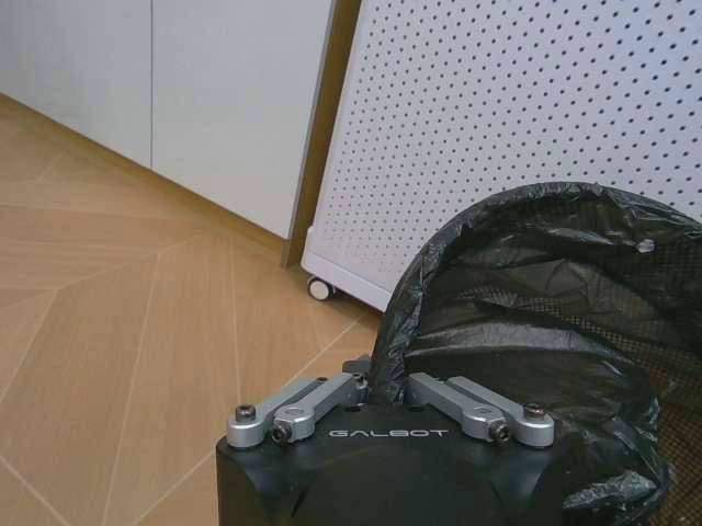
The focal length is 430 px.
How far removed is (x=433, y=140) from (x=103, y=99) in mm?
816

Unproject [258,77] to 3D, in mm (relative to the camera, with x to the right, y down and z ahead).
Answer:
(-171, -342, 774)

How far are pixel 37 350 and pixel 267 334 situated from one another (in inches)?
13.31

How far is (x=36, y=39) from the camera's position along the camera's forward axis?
1.039m

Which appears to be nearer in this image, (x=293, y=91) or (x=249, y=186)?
(x=293, y=91)

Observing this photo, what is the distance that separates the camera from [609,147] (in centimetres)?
52.8

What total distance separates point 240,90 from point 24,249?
0.503 m

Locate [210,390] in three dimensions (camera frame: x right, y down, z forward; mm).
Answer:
(-210, 182, 632)

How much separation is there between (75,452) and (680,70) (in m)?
0.821

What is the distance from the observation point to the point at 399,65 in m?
0.621

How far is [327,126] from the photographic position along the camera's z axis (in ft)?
2.543

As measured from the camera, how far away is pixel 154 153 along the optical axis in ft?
3.224

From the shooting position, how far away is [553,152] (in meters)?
0.560

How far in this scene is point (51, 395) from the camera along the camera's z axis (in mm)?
566

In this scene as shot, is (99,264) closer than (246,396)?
No

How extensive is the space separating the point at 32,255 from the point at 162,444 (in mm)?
496

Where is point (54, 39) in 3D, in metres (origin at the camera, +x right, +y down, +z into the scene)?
(-0.704, -0.535, 1.009)

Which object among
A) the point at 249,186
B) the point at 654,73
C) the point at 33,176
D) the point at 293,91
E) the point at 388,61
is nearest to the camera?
the point at 654,73

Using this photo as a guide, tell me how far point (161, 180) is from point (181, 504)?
87.7 centimetres

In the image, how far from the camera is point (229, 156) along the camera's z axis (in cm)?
87.4

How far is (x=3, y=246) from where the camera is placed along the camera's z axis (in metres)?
0.797

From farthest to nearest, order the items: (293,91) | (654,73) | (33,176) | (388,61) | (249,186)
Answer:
(33,176)
(249,186)
(293,91)
(388,61)
(654,73)

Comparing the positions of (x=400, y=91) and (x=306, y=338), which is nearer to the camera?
(x=400, y=91)
